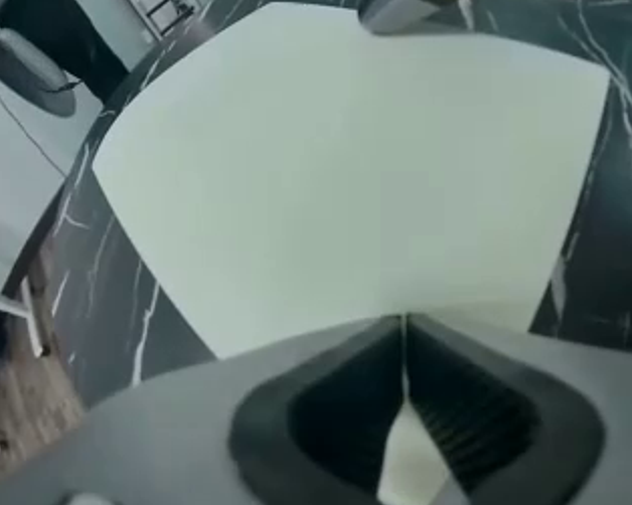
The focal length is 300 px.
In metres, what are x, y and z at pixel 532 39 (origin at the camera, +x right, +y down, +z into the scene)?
(0.199, -0.195, 0.189)

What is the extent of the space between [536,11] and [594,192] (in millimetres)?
229

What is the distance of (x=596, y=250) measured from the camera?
0.14 meters

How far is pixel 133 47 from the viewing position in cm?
149.1

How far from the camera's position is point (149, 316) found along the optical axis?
0.24 meters

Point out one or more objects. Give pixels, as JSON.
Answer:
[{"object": "cream sheet", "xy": [341, 180]}]

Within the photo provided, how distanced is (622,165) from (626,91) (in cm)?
8.3

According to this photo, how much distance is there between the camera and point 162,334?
23.2cm

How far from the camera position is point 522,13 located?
20.2 cm

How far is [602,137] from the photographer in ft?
0.48

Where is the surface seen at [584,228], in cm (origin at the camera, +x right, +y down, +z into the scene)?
(16.2, -0.5, 14.2)

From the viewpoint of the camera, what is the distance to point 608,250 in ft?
0.43

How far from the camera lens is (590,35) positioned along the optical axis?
16.3cm
